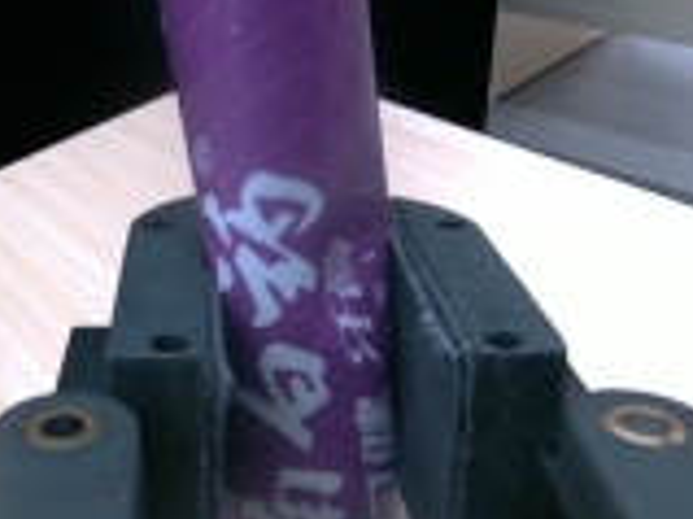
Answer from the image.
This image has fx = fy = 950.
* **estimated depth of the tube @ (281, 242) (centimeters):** 8.7
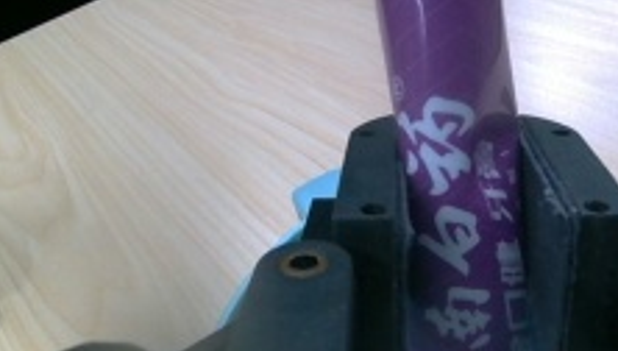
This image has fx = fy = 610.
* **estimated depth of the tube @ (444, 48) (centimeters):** 8.4
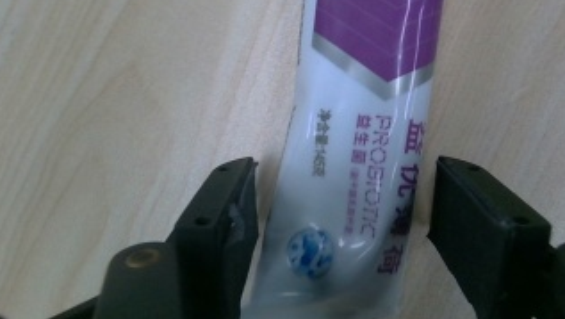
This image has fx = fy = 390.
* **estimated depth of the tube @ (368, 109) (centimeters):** 9.1
